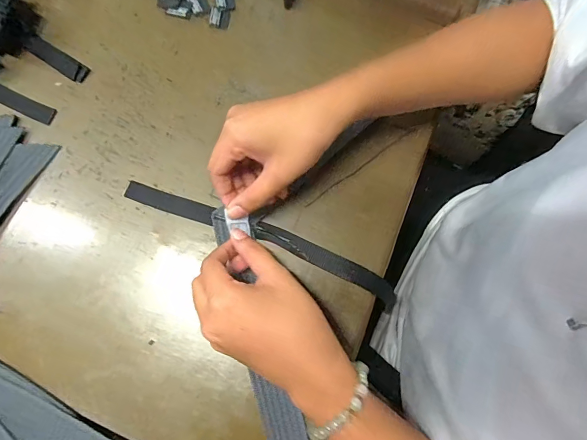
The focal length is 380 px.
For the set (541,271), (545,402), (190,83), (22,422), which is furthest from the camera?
(190,83)

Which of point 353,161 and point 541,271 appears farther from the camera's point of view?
point 353,161

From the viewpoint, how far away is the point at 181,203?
340mm

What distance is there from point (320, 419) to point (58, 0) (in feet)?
1.46

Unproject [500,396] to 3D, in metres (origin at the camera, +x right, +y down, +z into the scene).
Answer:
(0.124, 0.106, 0.222)

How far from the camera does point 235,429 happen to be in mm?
298

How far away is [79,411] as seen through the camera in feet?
0.97

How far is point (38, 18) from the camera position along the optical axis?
1.244 feet

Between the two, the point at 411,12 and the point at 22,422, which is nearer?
the point at 22,422

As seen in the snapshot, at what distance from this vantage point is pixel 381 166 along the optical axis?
0.35m

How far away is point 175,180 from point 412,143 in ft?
0.73

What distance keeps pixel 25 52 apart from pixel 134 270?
23.7 cm

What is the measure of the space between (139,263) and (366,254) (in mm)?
193

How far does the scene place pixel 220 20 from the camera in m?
0.39

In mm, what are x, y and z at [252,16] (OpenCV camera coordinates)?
(-41, -207, 391)

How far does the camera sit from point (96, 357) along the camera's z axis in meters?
0.31

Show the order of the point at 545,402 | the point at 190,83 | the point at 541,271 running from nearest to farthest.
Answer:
the point at 545,402, the point at 541,271, the point at 190,83

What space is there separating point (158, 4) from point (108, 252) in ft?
0.83

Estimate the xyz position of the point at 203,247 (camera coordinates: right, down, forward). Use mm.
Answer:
(-76, 24, 328)

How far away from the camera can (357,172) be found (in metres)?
0.35

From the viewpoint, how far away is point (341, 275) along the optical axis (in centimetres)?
32.2

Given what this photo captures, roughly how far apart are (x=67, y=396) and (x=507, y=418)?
307 millimetres

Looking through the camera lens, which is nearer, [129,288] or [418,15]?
[129,288]
